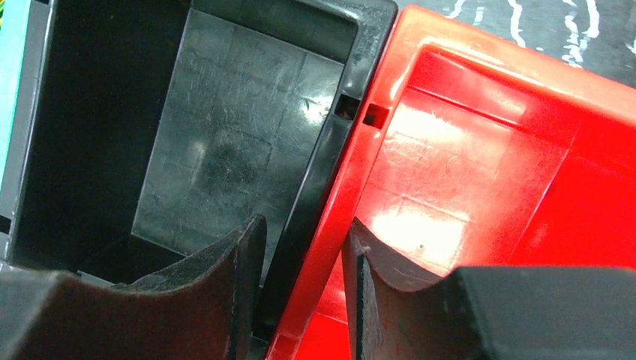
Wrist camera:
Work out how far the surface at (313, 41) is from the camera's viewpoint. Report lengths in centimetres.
I'd say 16.4 cm.
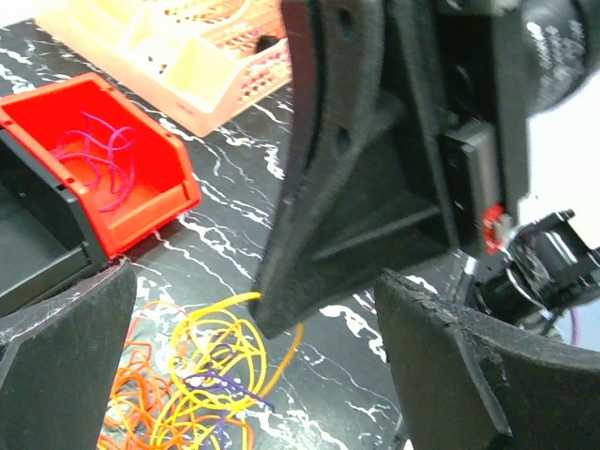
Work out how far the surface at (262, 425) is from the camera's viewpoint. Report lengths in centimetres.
I'd say 34.0 cm.
